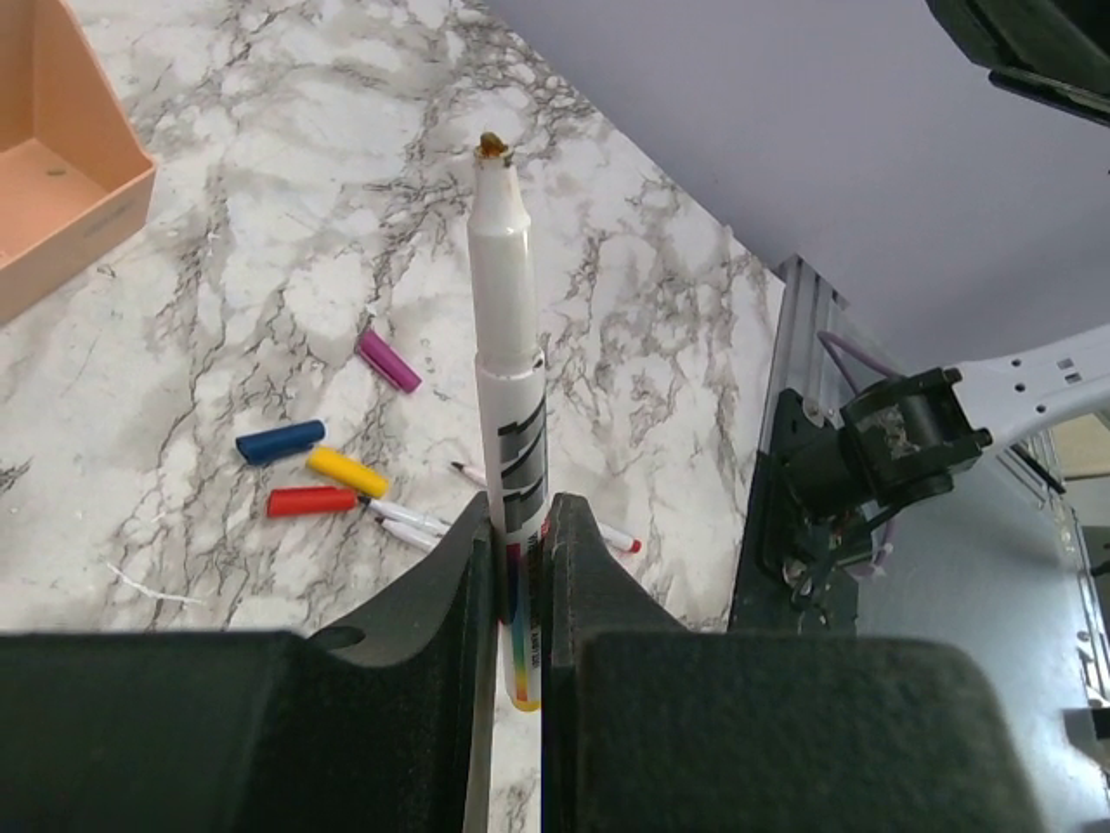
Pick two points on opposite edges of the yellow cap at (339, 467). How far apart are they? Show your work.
Real span: about 4.2 cm
Endpoints: (310, 453), (386, 491)
Span in pixels = sqrt((386 - 310)^2 + (491 - 453)^2) = 85 px
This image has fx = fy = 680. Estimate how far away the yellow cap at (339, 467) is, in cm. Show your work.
Distance = focal length * real span / span in pixels = 680 * 4.2 / 85 = 33.6 cm
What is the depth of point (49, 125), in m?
0.317
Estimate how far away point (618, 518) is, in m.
0.446
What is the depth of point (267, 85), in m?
0.429
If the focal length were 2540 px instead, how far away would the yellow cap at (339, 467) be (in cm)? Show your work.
Distance = focal length * real span / span in pixels = 2540 * 4.2 / 85 = 125.5 cm
